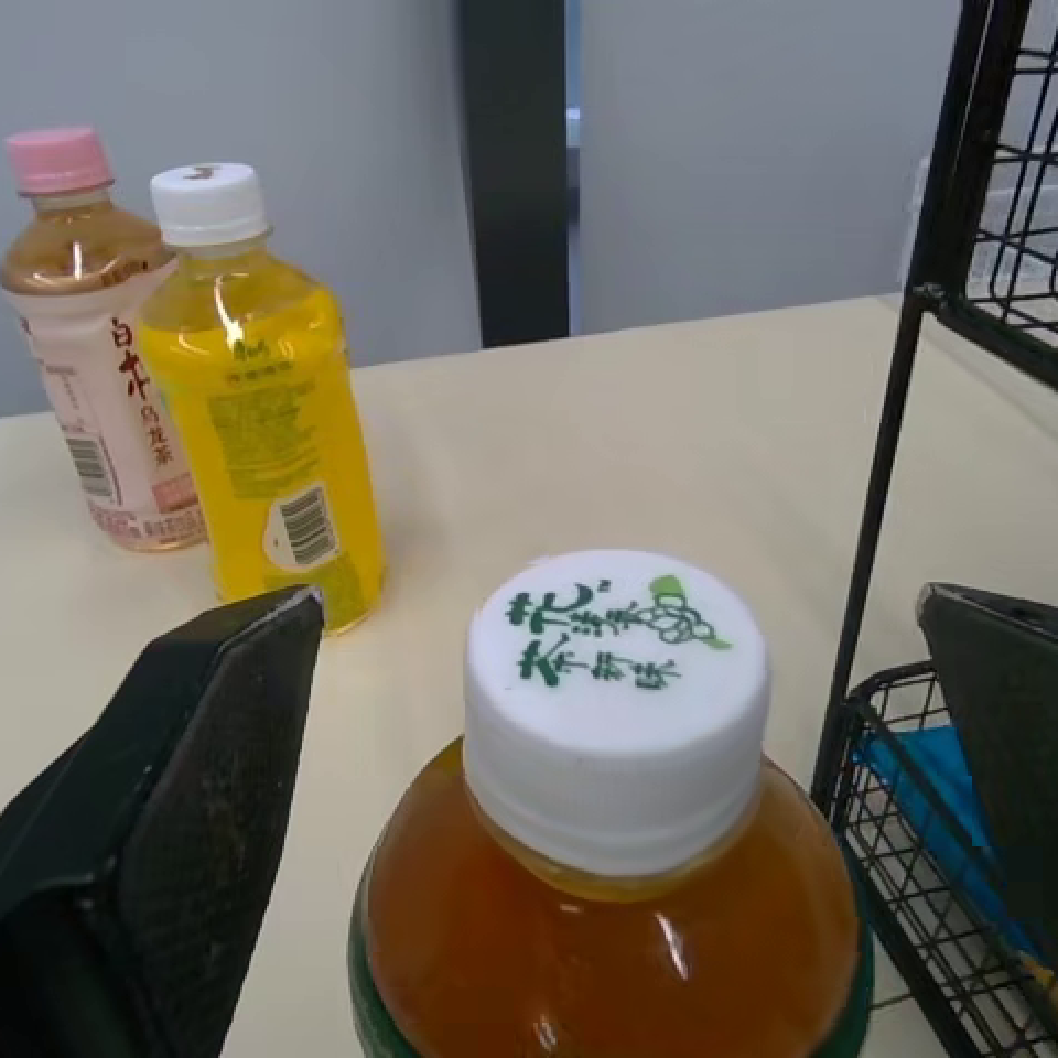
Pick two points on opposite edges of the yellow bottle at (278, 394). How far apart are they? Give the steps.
Physical size ≈ 5.2 cm
Edge pixels: (172, 416), (349, 380)
Apparent size = √((349 - 172)² + (416 - 380)²) = 181 px
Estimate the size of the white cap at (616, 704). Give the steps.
Physical size ≈ 3.0 cm
Edge pixels: (612, 876), (620, 552)
Apparent size = √((620 - 612)² + (876 - 552)²) = 324 px
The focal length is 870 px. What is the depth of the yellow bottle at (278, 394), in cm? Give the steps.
Depth = focal length · physical size / apparent size = 870 · 5.2 / 181 = 25.0 cm
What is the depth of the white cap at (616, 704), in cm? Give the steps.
Depth = focal length · physical size / apparent size = 870 · 3.0 / 324 = 8.1 cm
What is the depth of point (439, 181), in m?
0.588
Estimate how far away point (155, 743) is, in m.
0.063
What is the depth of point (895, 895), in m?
0.206
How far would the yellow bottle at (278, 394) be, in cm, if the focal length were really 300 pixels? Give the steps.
Depth = focal length · physical size / apparent size = 300 · 5.2 / 181 = 8.6 cm
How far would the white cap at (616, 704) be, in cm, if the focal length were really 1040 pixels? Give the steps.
Depth = focal length · physical size / apparent size = 1040 · 3.0 / 324 = 9.6 cm
